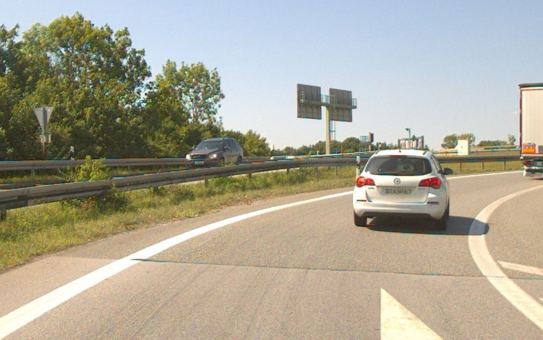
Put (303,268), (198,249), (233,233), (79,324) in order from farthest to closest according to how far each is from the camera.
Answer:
(233,233) → (198,249) → (303,268) → (79,324)

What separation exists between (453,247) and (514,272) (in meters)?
2.29

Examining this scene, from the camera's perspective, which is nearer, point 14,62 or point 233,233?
point 233,233

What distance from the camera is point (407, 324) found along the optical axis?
7589 millimetres

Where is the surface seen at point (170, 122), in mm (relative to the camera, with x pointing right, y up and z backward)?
(-5930, 2675, -49046)

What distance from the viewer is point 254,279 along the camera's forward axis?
9716 mm

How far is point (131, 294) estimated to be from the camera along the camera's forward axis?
8488 millimetres

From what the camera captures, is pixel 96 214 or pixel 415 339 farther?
pixel 96 214

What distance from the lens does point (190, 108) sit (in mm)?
63252

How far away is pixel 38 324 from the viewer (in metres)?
7.03

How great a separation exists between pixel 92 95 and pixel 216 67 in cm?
1915

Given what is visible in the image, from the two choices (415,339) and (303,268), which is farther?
(303,268)

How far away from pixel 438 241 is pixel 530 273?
3936 mm

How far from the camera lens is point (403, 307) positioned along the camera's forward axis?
837cm

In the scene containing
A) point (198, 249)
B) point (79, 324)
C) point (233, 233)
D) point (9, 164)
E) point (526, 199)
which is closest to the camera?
point (79, 324)

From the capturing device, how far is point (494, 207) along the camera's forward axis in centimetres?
2273

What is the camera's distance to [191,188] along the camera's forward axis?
24.0 metres

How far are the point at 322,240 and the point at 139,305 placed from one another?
6.37m

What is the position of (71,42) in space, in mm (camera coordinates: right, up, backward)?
(-12203, 7439, -50698)

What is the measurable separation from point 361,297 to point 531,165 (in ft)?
99.6

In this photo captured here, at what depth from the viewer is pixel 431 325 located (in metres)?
7.62

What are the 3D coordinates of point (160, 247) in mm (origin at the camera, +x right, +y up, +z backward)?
(-1642, -1088, -12417)

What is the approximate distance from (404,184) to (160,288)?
7.45m
